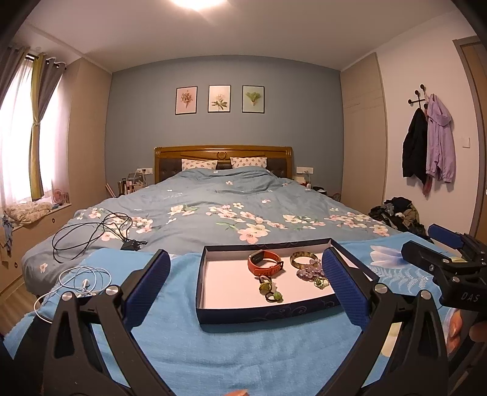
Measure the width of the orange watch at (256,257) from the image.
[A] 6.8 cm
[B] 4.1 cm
[A]

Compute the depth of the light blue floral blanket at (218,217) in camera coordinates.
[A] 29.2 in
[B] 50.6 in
[A]

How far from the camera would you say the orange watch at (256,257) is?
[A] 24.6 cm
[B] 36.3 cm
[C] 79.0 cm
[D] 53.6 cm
[B]

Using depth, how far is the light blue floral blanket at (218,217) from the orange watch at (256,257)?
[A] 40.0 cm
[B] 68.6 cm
[A]

